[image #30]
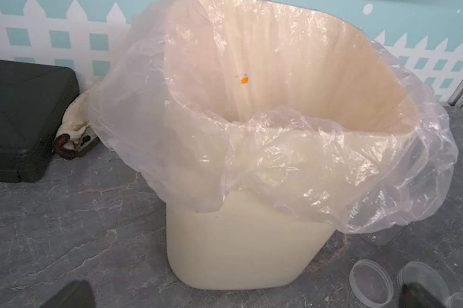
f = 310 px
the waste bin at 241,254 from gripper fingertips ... 210 mm
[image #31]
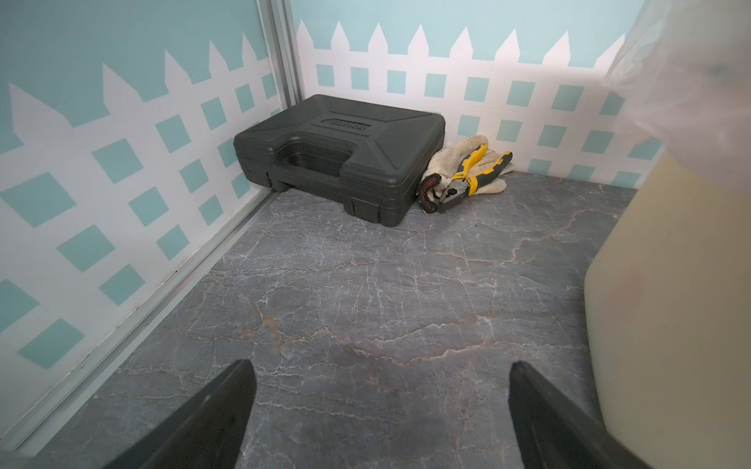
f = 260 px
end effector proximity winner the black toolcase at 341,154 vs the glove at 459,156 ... the black toolcase
